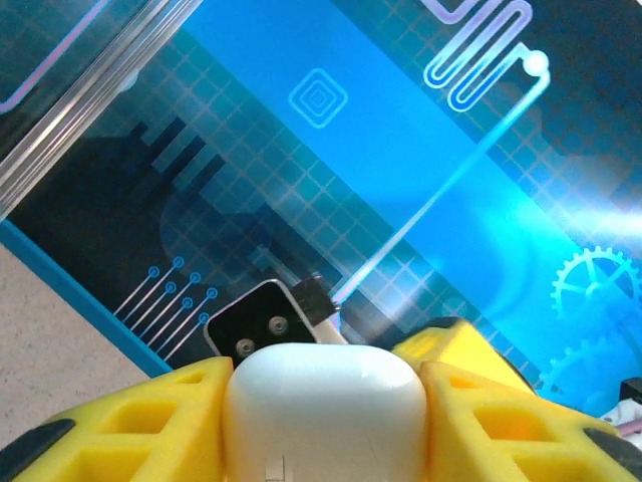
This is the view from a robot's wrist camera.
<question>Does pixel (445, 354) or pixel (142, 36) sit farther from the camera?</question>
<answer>pixel (142, 36)</answer>
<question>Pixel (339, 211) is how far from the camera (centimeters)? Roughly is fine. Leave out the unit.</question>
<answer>63</answer>
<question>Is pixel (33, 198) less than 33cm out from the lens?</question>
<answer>no</answer>
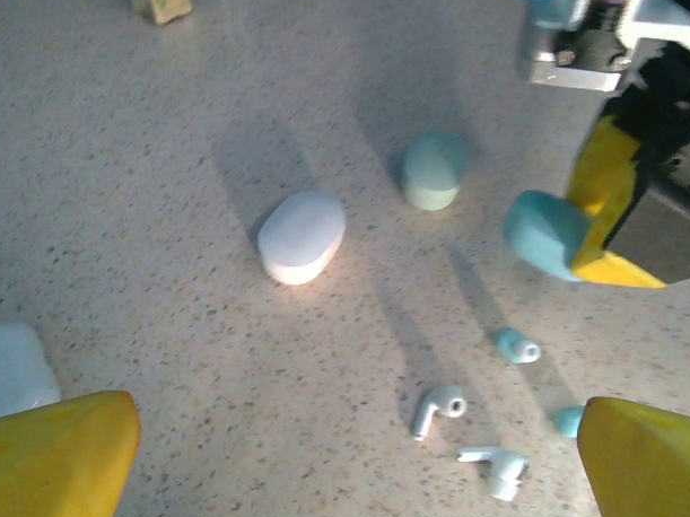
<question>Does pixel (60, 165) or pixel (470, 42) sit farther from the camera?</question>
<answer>pixel (470, 42)</answer>
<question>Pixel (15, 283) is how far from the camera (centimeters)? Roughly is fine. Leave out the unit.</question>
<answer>24</answer>
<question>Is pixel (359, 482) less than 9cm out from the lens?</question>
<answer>no</answer>
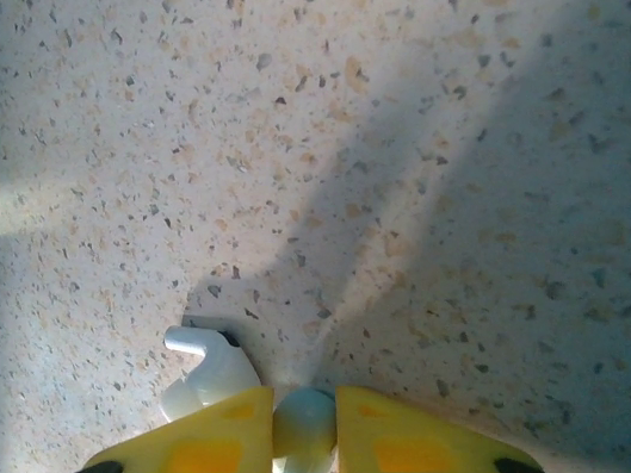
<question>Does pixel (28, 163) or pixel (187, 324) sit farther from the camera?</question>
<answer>pixel (28, 163)</answer>
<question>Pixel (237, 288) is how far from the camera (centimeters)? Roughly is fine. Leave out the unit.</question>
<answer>11</answer>
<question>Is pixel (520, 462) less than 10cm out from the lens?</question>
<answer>yes</answer>
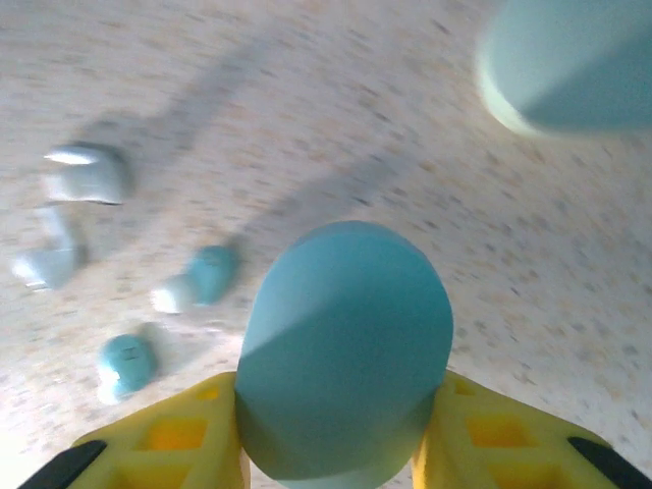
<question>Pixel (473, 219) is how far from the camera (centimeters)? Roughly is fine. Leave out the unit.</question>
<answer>12</answer>
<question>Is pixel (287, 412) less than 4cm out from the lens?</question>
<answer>no</answer>
